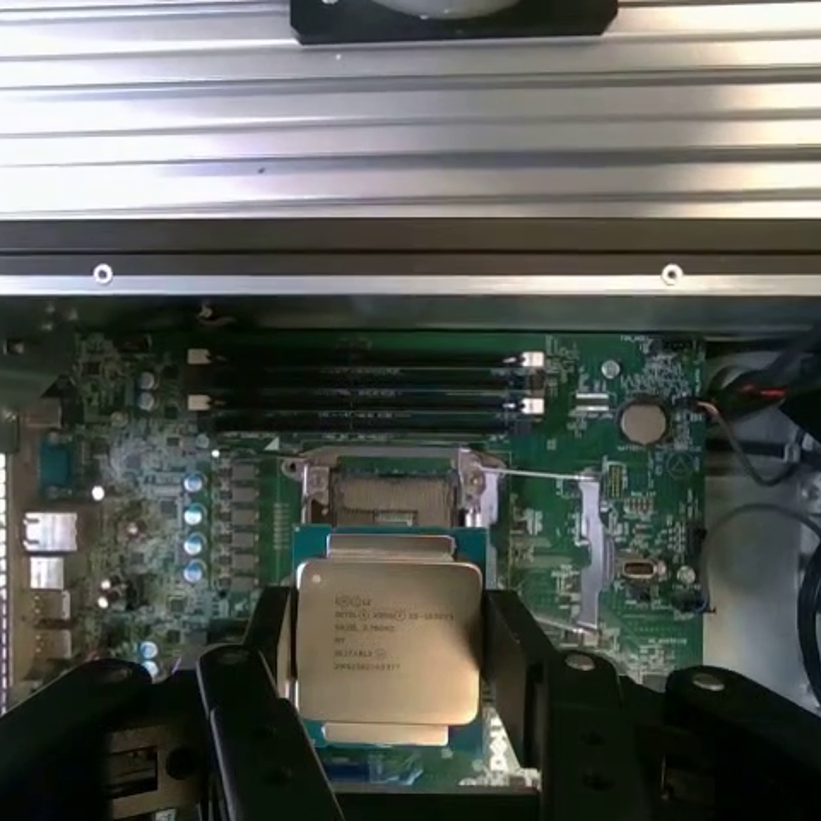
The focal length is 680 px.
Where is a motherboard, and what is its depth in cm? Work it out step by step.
Position in the image: (192, 448)
Opposite edges: (39, 496), (702, 512)
Apparent size = sqrt((702 - 39)^2 + (512 - 496)^2) = 663 px
Actual size: about 30.4 cm
Depth = focal length * actual size / apparent size = 680 * 30.4 / 663 = 31.2 cm
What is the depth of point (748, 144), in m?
0.324
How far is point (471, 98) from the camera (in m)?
0.331
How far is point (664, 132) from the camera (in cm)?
32.6
